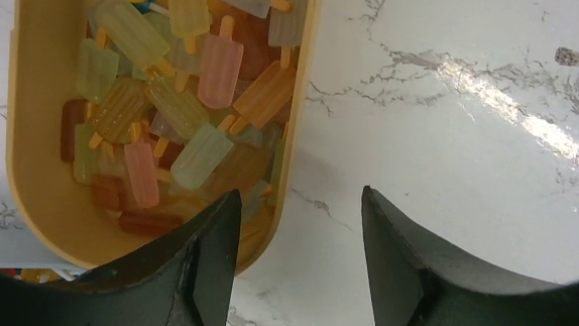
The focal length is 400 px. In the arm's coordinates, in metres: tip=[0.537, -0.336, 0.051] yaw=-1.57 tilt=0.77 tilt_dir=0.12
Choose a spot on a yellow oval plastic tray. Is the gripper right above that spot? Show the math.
Yellow oval plastic tray: at (22, 156)
Going straight down, the gripper lands at: (308, 181)
Gap right in the picture ≈ -0.102 m
Gap up in the picture ≈ 0.016 m
Picture right, in the arm's axes = (cos(yaw), sin(yaw)) = (cos(-1.57), sin(-1.57)) = (0.001, -1.000)
Picture up, in the arm's axes = (-sin(yaw), cos(yaw)) = (1.000, 0.001)
Move = gap right × picture right + gap up × picture up = -0.102 × (0.001, -1.000) + 0.016 × (1.000, 0.001) = (0.016, 0.102) m
Goal = tip + move = (0.537, -0.336) + (0.016, 0.102) = (0.553, -0.234) m
Length of the move = √(0.016² + 0.102²) = 0.103 m
Lined up (within 0.02 m)? 0.103 ≥ 0.02, so no
